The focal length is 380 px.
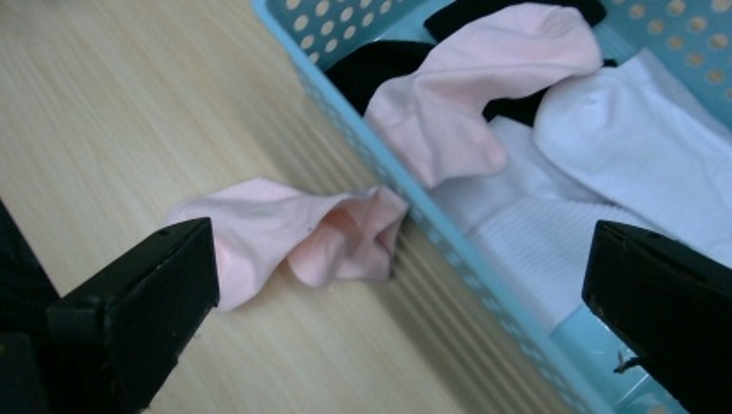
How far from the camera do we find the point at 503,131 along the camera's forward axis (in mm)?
230

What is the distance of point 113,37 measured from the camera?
0.902 ft

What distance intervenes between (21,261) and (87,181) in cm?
8.5

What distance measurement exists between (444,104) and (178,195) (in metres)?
0.176

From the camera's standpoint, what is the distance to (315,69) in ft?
0.545

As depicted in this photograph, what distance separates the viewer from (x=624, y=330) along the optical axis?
0.078 metres

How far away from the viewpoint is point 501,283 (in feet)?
0.469

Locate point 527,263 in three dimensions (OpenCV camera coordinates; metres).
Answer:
(0.091, 0.032, 0.211)

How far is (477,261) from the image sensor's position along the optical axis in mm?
146

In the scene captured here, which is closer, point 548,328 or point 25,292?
point 548,328

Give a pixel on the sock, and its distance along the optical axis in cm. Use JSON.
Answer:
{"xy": [294, 233], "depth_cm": 21.3}

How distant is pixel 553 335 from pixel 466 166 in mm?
113

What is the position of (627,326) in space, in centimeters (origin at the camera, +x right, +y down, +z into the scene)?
(5.4, 2.5, 7.7)

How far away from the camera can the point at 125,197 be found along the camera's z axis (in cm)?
24.4

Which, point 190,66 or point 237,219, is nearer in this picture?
point 237,219

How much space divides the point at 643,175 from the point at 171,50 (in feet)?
1.033

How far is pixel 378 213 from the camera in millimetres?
221

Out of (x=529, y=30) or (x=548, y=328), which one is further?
(x=529, y=30)
